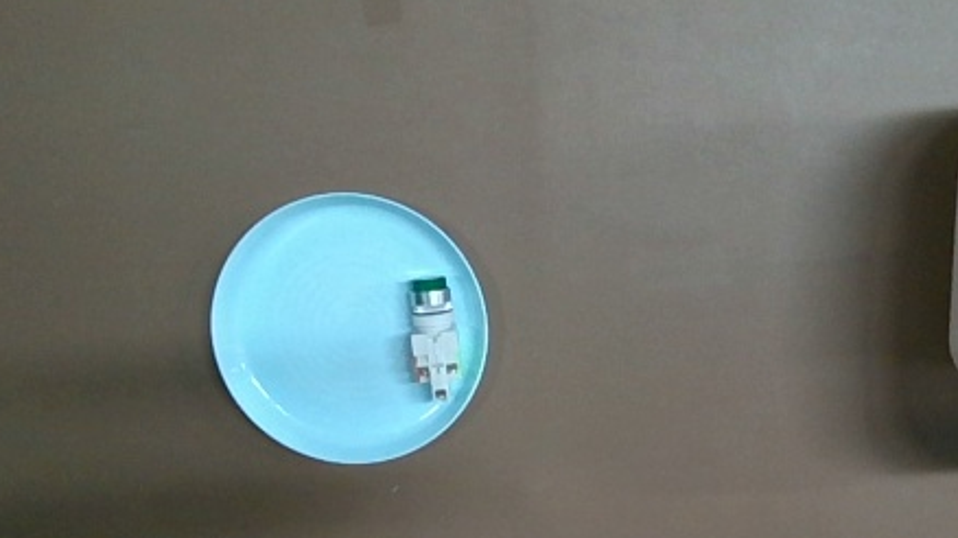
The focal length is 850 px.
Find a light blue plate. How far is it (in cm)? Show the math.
Pixel: (309, 322)
Edges: (211, 328), (486, 328)
Apparent size = 486 - 211 = 275 px
Real size ~ 18.5 cm
Depth = focal length * real size / apparent size = 850 * 18.5 / 275 = 57.2 cm
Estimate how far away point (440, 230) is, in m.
0.559
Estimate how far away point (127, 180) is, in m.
0.557
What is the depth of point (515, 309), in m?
0.586
